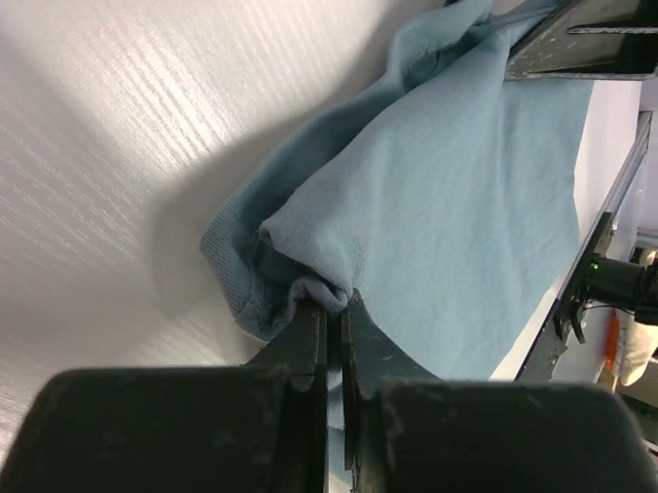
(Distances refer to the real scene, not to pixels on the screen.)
Determine the distance from the spot at pixel [277, 33] to the spot at pixel [255, 44]. Roughly is fine. Spell it out.
One centimetre
Along the viewing direction, how far away is the spot at pixel [319, 366]? Roughly is fine. Spell it out.
Eight centimetres
Please tell me the depth of the spot at pixel [255, 44] as seen from the camera. Roughly is fine. Spell it out.
Thirteen centimetres
Could you estimate how far the spot at pixel [231, 335] is from the camera? Roughly is fine. Spell it out.
Fifteen centimetres
Is the spot at pixel [150, 266] nearer the camera than the spot at pixel [551, 308], or is it the reverse?
The spot at pixel [150, 266]
